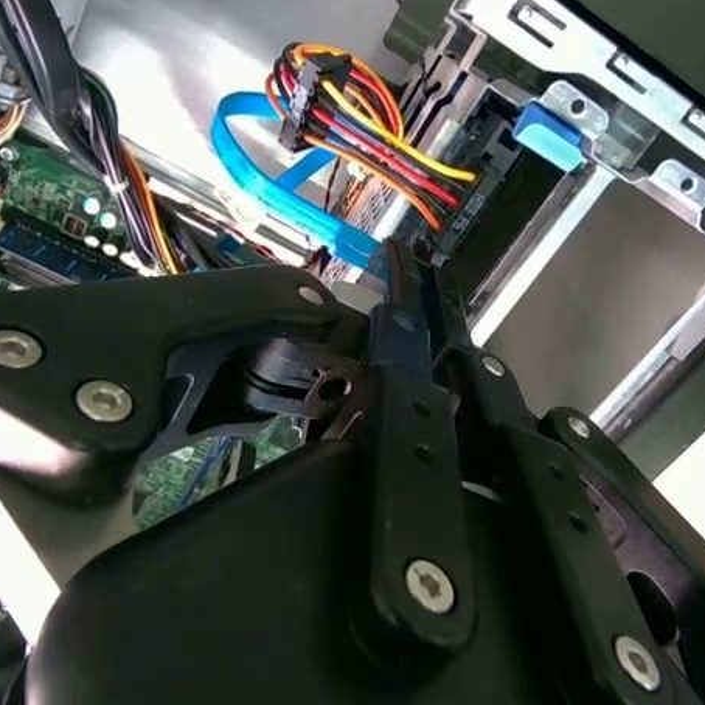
Operator: What's the depth of the blue latch at [548, 131] in this frame?
Options: 27 inches | 6 inches | 12 inches
Robot: 6 inches
